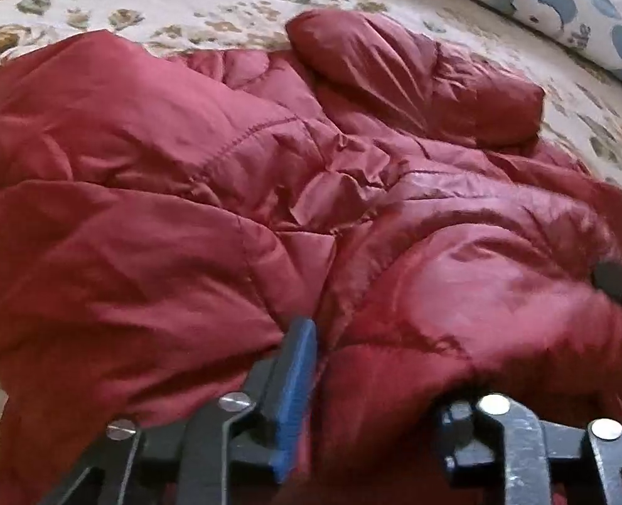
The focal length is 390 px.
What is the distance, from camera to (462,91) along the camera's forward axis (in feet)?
0.95

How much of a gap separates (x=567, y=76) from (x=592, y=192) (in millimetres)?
456

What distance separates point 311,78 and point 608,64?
828mm

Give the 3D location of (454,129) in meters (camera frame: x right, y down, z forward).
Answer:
(0.113, -0.099, 0.284)

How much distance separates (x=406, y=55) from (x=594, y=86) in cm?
58.7

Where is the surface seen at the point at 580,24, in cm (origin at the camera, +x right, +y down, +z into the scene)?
(55.3, -48.2, 56.2)

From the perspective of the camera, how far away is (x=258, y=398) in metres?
0.08

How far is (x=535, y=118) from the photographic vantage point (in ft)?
1.01

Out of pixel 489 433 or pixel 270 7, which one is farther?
pixel 270 7

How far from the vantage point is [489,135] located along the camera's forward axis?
11.48 inches

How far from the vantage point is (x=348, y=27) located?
27.8 centimetres

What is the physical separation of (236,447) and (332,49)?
27.9cm

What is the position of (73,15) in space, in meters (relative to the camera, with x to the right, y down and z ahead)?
(-0.260, -0.237, 0.292)

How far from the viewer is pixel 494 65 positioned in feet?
1.47

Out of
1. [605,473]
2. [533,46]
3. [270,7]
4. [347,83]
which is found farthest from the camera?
[533,46]

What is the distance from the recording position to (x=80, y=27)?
0.936ft

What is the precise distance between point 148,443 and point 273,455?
2.8 cm

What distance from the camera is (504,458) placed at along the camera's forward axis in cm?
6.0

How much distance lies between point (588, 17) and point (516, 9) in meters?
0.20

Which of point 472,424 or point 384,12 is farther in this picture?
point 384,12

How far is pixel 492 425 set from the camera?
7.1 centimetres

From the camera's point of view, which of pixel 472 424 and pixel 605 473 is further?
pixel 472 424

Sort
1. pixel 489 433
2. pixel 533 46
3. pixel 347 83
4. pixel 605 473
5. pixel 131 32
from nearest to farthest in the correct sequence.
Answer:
pixel 605 473 → pixel 489 433 → pixel 347 83 → pixel 131 32 → pixel 533 46
